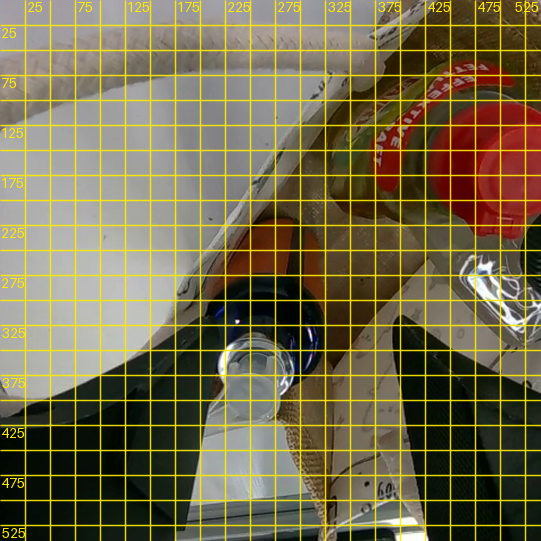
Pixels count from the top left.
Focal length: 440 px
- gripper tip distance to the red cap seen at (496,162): 8.1 cm
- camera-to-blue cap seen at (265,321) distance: 17.8 cm
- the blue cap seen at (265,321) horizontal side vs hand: Left
